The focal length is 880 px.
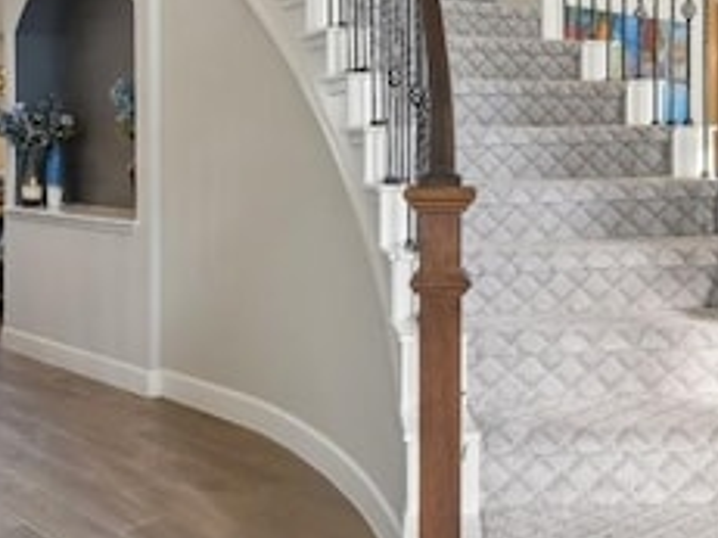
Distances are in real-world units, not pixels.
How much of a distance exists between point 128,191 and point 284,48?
7.89ft

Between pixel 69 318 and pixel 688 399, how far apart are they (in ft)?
11.6

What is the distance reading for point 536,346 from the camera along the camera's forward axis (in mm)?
2666

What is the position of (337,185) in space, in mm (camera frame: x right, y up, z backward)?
(-75, 313, -3136)

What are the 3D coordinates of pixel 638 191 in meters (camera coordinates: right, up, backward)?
(1.03, 0.30, -3.21)

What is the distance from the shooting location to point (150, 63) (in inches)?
172

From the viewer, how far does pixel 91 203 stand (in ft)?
18.5

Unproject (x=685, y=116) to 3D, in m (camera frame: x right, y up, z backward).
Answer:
(1.43, 0.67, -3.75)

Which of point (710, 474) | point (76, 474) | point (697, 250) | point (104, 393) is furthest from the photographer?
point (104, 393)

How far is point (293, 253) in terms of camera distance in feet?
11.5

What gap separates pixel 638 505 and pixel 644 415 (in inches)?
10.0

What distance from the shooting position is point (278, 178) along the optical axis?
3.55m

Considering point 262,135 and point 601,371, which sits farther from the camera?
point 262,135

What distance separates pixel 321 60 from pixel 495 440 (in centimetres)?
152

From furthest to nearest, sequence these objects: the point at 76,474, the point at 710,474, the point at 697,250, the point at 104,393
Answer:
the point at 104,393, the point at 76,474, the point at 697,250, the point at 710,474

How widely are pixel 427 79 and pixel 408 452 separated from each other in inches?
38.7

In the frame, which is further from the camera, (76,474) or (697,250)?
(76,474)

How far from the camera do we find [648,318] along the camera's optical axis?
2.78 metres

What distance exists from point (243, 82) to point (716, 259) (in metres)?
2.03

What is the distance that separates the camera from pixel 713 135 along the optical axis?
3.54 metres

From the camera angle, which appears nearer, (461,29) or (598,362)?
(598,362)

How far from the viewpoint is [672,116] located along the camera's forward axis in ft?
12.2

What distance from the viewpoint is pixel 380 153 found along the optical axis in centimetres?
283
